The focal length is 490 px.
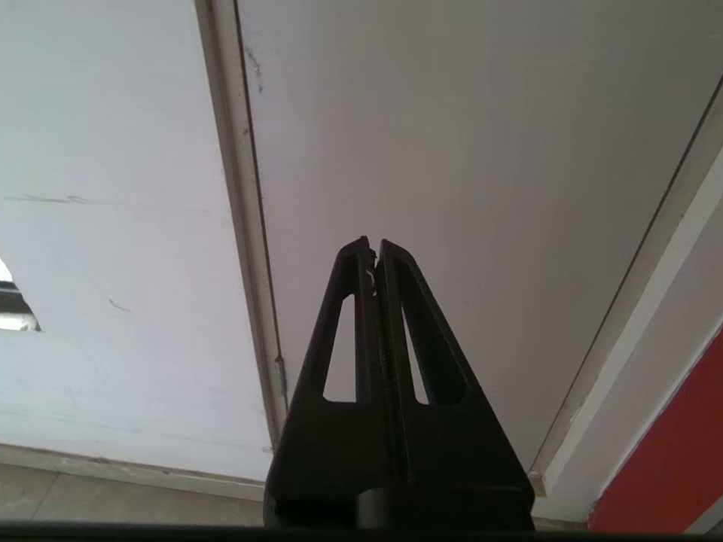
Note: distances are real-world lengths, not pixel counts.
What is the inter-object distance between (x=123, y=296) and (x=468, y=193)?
546 mm

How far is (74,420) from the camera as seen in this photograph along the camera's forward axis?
1.006 m

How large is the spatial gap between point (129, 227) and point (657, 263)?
0.711m

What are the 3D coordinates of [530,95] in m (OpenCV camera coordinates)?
(0.183, -0.191, 0.548)

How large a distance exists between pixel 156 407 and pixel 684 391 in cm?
89.9

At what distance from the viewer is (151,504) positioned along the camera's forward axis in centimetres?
109.8

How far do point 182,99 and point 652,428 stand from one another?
0.834 m

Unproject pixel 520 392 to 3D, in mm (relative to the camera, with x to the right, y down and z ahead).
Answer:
(270, 208, 851)

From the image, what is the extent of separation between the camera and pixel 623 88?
0.534 meters

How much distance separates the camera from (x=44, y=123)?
58.0cm

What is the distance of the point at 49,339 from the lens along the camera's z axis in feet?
2.764

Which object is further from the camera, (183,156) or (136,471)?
(136,471)

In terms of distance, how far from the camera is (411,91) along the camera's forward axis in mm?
556

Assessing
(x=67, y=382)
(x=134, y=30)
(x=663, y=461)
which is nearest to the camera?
(x=134, y=30)

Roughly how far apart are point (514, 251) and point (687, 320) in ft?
0.789

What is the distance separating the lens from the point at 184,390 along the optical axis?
89.5cm

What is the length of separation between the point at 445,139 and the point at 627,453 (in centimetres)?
64.1

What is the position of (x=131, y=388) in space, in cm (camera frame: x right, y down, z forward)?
(-44.2, 22.4, 90.6)

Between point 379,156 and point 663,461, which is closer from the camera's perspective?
point 379,156

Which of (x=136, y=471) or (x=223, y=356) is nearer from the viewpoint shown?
(x=223, y=356)

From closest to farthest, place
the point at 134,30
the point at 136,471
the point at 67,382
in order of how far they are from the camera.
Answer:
the point at 134,30 → the point at 67,382 → the point at 136,471

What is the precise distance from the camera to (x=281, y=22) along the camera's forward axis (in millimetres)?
522

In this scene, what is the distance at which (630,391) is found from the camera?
0.761m
